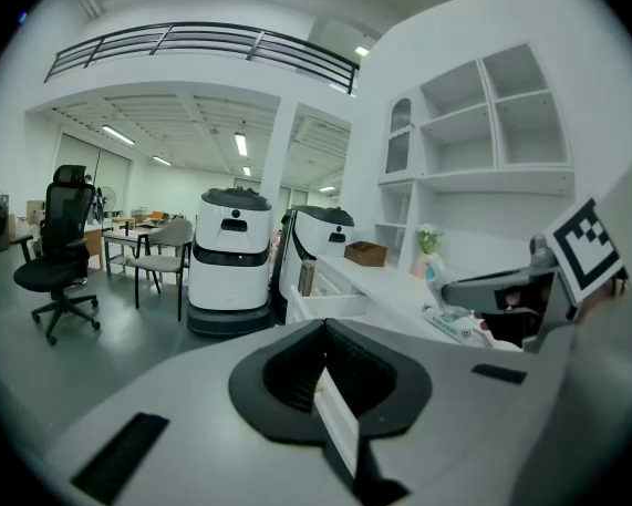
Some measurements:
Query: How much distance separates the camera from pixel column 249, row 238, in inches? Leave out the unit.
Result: 42.5
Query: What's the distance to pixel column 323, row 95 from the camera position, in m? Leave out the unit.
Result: 1.626
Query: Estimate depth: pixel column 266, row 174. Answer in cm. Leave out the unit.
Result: 169.4
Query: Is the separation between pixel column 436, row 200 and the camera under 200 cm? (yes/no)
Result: Yes
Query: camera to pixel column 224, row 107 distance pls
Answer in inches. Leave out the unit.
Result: 77.8
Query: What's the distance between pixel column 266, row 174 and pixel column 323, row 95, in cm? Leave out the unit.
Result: 130.5
